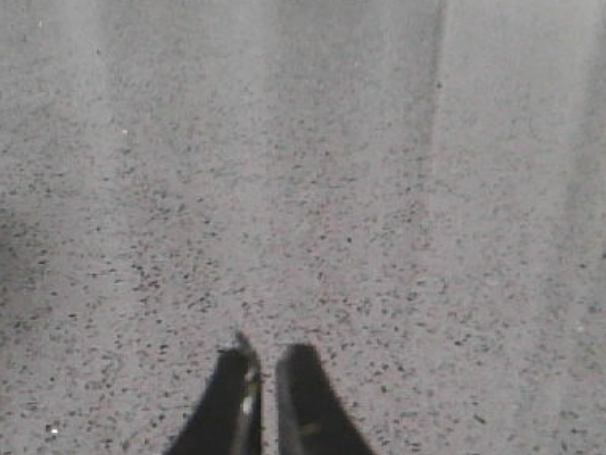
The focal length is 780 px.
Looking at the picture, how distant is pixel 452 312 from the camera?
296mm

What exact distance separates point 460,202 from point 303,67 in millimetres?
177

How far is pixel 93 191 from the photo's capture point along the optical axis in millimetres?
364

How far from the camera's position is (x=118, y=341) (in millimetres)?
278

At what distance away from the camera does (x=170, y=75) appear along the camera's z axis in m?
0.480

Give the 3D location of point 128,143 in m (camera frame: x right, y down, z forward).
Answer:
(-0.092, -0.044, 0.404)

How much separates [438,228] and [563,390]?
99 mm

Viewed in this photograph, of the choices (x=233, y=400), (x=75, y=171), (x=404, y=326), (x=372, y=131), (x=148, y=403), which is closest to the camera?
(x=233, y=400)

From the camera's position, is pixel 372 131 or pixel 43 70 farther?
pixel 43 70

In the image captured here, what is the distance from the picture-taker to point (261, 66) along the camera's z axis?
0.498m

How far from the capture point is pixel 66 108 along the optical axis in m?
0.438

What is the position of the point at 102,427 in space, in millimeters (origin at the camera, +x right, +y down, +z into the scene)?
(-63, 63, 246)

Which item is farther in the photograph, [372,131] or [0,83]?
[0,83]

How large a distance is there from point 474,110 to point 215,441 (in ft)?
1.262

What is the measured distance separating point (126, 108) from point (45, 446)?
9.56 inches

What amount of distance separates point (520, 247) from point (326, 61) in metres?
0.221

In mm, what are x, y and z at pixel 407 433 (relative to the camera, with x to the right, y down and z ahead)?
(32, 63, 247)

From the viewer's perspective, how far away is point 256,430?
0.298 ft

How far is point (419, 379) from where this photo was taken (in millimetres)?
267

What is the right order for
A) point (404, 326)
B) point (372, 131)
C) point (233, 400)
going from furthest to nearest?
point (372, 131) > point (404, 326) > point (233, 400)

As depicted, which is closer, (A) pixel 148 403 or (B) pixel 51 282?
(A) pixel 148 403

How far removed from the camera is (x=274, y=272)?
1.030 feet

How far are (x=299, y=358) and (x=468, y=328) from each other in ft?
0.631
